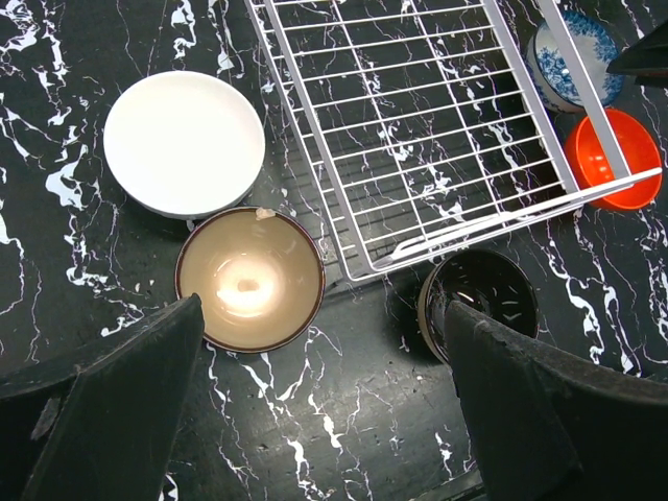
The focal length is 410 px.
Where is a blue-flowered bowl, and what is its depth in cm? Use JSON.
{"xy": [595, 44], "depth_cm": 46.8}
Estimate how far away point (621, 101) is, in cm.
52.5
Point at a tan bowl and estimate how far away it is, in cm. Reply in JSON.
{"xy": [252, 263], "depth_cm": 35.3}
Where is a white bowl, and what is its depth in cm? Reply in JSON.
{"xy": [184, 136], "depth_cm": 31.1}
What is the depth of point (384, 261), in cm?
29.7
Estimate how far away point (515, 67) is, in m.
0.425
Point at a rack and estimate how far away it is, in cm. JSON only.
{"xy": [430, 146], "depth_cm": 43.9}
